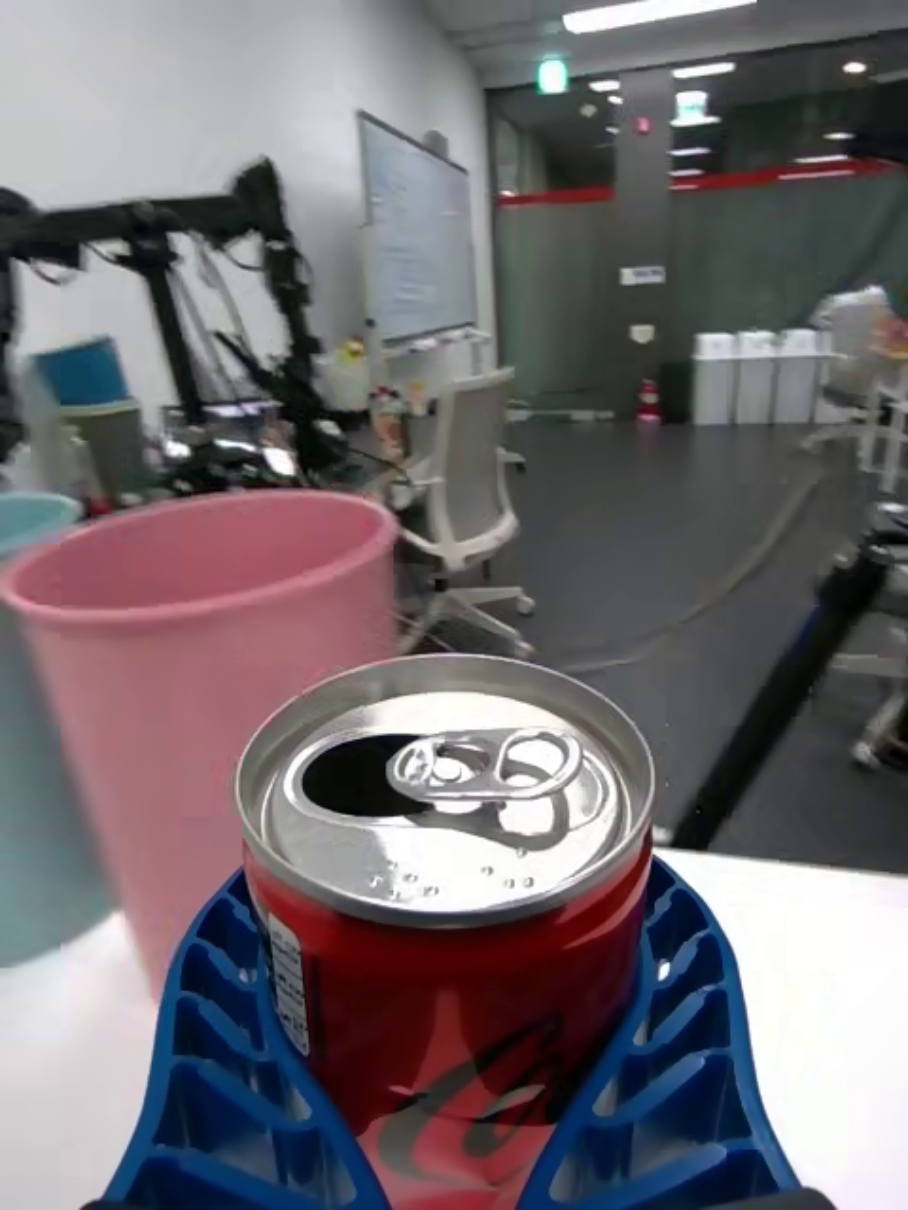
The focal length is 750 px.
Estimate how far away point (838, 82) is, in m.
5.119
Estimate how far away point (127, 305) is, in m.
2.177
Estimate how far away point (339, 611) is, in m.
0.279
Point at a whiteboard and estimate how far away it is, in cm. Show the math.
Pixel: (417, 216)
Endpoints: (415, 142), (423, 332)
Span in pixels = sqrt((423 - 415)^2 + (332 - 142)^2) = 190 px
Actual span: about 88.5 cm
Depth = focal length * actual span / span in pixels = 750 * 88.5 / 190 = 349.3 cm
